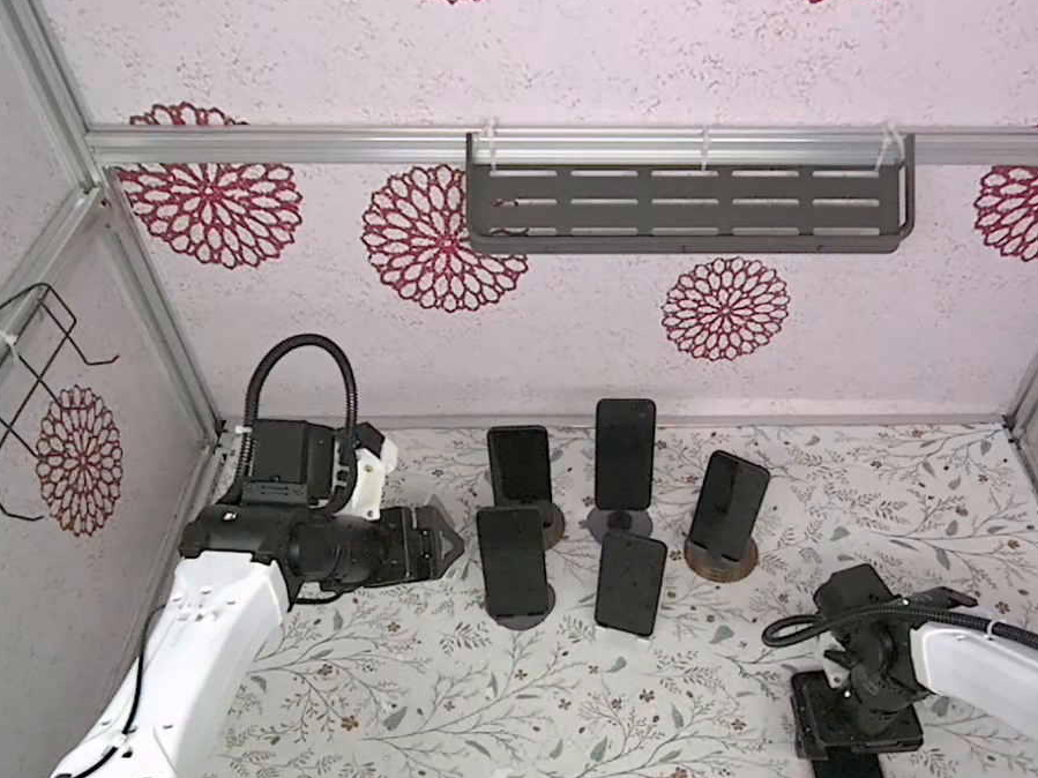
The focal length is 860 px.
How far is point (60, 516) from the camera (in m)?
0.938
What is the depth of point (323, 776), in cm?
91.0
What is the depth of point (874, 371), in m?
1.242
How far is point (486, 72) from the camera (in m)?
0.904
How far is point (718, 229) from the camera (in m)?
0.957
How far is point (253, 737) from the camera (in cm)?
93.9
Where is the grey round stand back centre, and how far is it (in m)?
(632, 521), 1.121 m
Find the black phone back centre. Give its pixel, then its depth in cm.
(626, 438), 102.1 cm
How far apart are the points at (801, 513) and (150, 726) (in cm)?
86.8
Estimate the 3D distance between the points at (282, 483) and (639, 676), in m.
0.497
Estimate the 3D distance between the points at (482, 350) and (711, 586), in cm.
45.2
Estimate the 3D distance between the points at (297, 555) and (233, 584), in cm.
5.6
